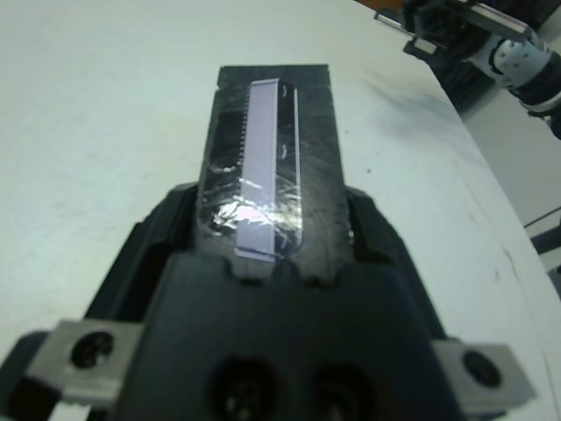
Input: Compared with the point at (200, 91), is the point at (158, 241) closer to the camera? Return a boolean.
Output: true
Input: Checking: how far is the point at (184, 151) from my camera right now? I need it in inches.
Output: 5.7
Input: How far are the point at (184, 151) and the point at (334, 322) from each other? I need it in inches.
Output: 4.9
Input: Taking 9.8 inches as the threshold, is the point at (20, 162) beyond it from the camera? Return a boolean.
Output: false
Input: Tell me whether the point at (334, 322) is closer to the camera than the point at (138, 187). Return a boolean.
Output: true
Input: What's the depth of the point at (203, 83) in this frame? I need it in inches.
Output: 7.5
